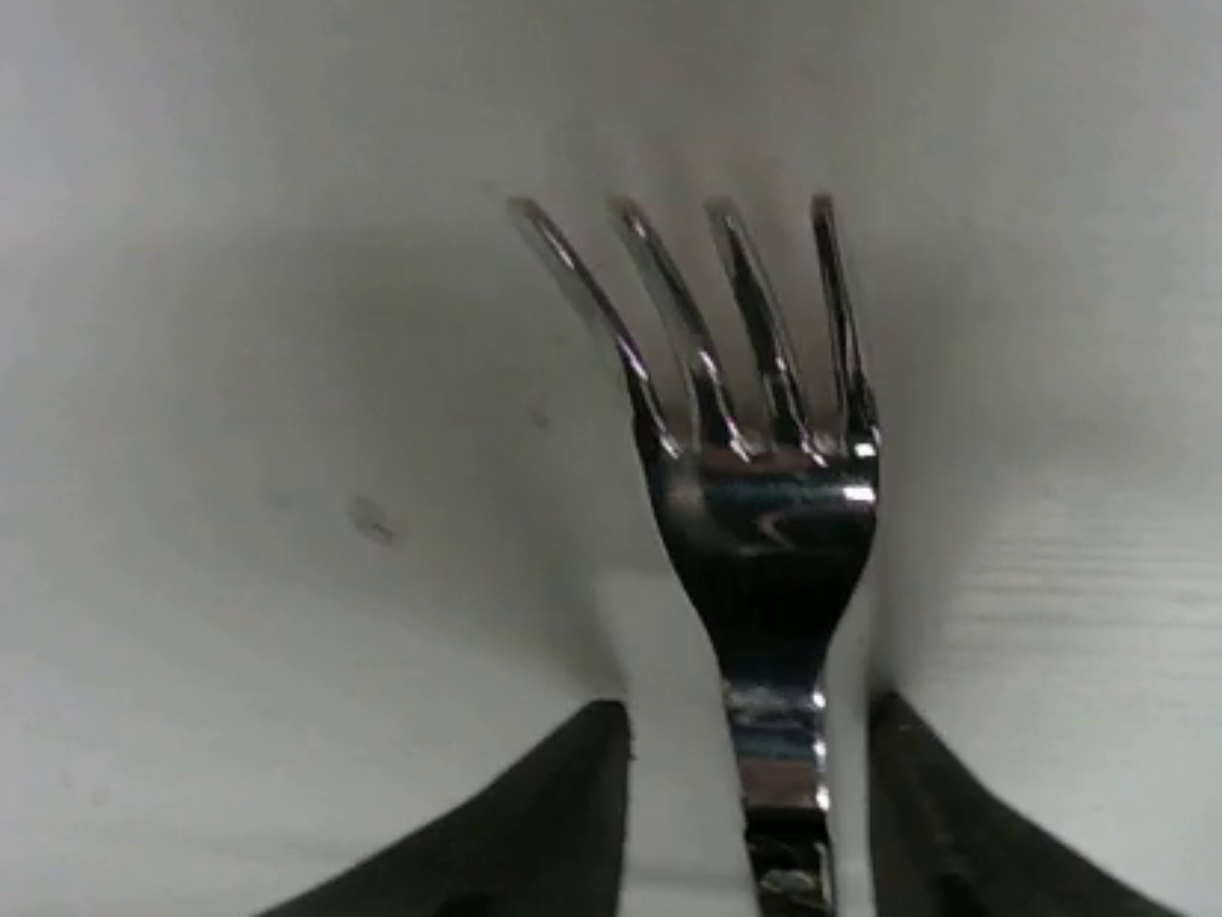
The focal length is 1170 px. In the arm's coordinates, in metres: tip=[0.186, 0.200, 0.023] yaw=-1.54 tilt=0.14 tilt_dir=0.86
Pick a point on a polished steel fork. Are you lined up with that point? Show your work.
Polished steel fork: at (767, 516)
Going straight down, the gripper lands at: (745, 718)
Offset right in the image ≈ 0.005 m
Offset up in the image ≈ 0.042 m
Image right, in the arm's axes = (cos(yaw), sin(yaw)) = (cos(-1.54), sin(-1.54)) = (0.031, -1.000)
Image up, in the arm's axes = (-sin(yaw), cos(yaw)) = (1.000, 0.031)
Move = offset right × image right + offset up × image up = 0.005 × (0.031, -1.000) + 0.042 × (1.000, 0.031) = (0.042, -0.004) m
New position = tip + move = (0.186, 0.200) + (0.042, -0.004) = (0.228, 0.196) m
Distance to move = √(0.042² + (-0.004)²) = 0.042 m
Lined up (within 0.02 m)? 0.042 ≥ 0.02, so no
